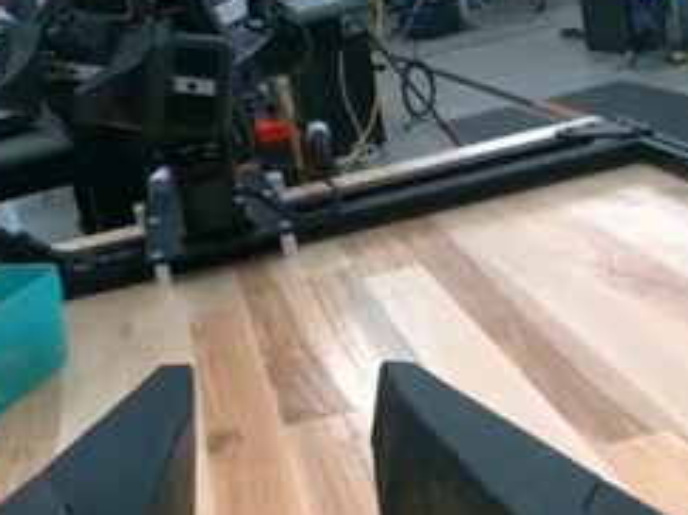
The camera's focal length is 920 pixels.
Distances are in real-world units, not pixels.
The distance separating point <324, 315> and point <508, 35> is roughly 470.8 cm.
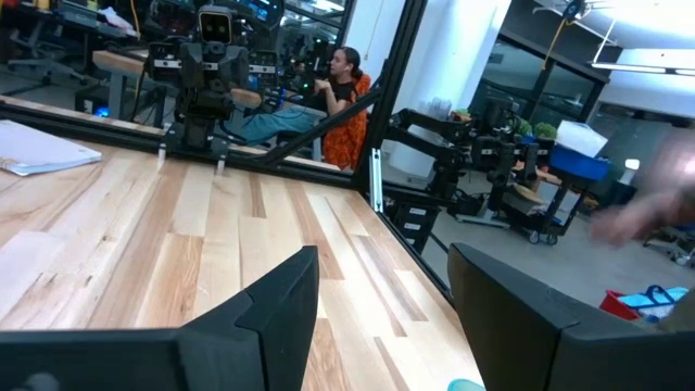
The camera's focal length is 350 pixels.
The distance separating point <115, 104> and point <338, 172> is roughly 149.0 cm.
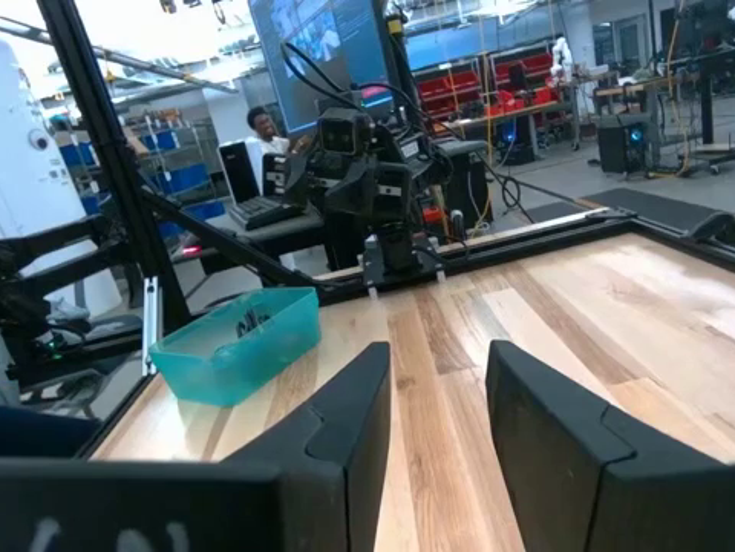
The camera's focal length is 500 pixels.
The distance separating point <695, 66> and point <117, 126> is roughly 428.2 cm.
